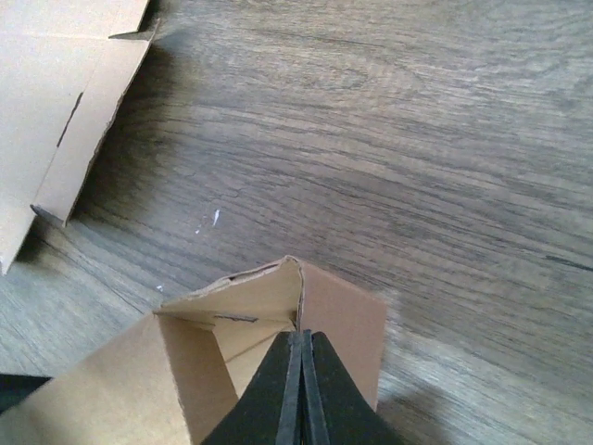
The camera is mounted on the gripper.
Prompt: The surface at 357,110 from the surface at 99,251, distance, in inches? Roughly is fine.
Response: 9 inches

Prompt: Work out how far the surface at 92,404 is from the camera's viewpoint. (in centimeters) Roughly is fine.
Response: 13 centimeters

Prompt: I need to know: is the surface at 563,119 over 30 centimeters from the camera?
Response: no

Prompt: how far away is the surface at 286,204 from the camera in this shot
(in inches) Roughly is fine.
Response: 9 inches

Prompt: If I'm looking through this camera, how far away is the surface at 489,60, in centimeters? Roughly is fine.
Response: 20 centimeters

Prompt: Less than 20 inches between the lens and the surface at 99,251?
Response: yes

